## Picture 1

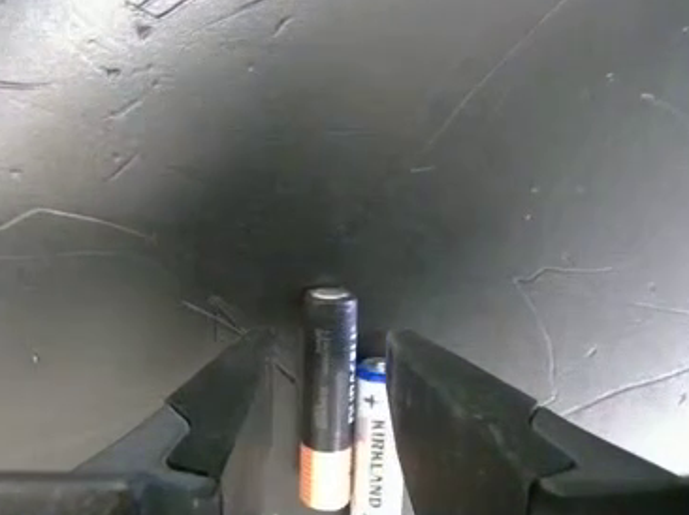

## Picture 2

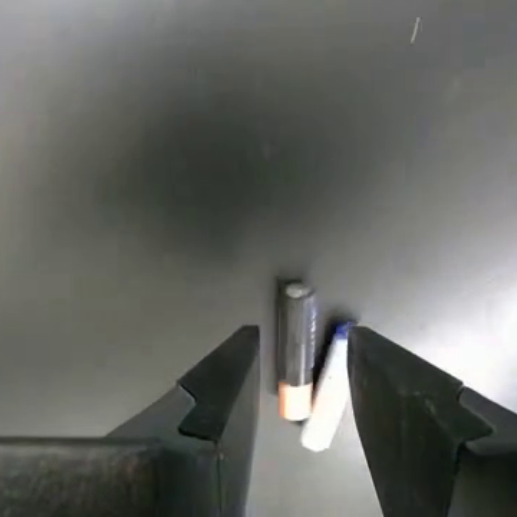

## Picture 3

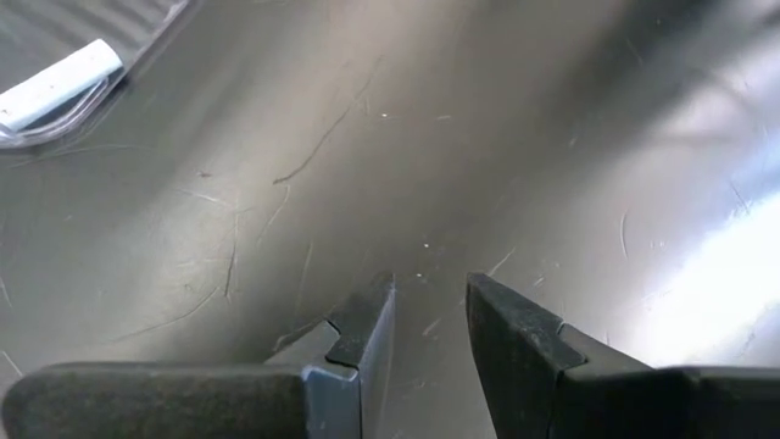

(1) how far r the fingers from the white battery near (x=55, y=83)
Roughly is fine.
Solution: approx. 6 in
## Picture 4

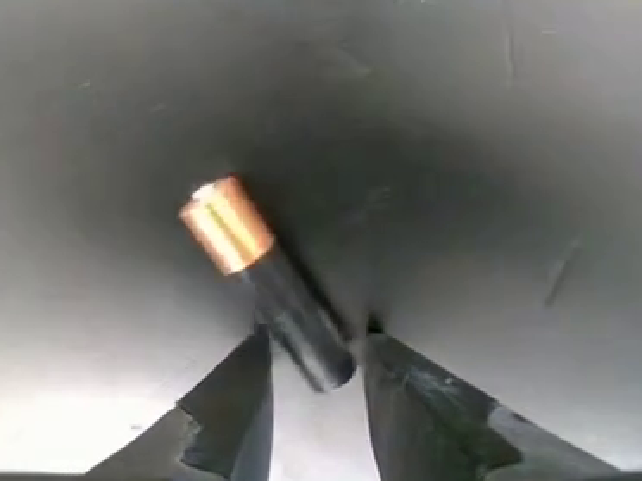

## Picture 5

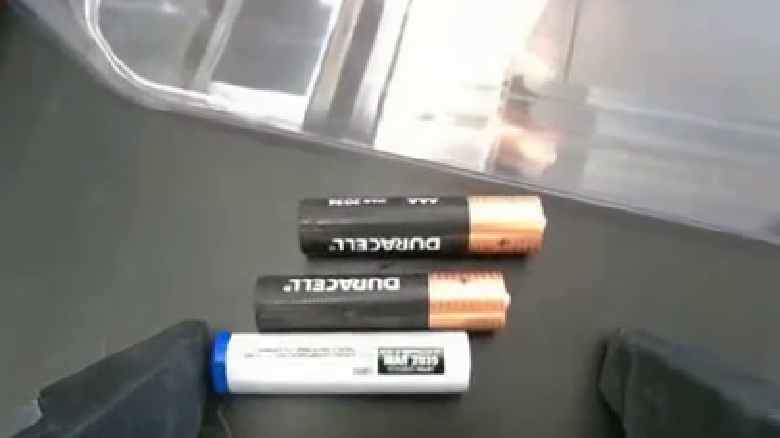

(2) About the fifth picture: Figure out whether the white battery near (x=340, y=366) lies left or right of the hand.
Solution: left
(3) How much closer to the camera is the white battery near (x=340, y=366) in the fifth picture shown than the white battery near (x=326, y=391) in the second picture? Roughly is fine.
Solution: 2 in
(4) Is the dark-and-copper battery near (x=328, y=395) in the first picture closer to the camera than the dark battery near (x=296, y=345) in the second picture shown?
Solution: yes
